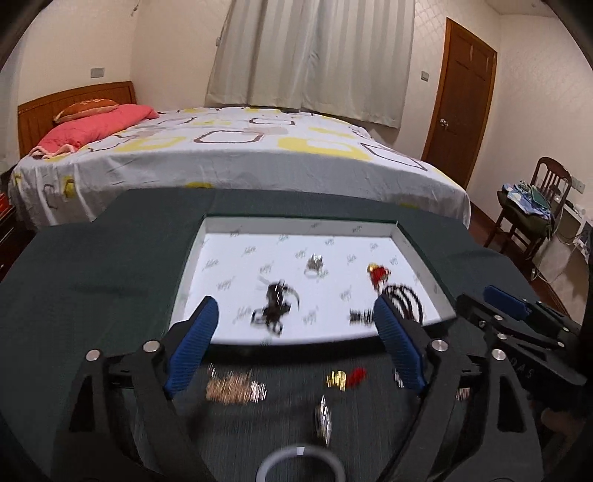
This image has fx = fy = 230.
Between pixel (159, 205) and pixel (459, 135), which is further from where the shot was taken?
Pixel (459, 135)
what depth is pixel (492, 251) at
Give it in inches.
16.2 inches
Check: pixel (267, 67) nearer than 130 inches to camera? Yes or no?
Yes
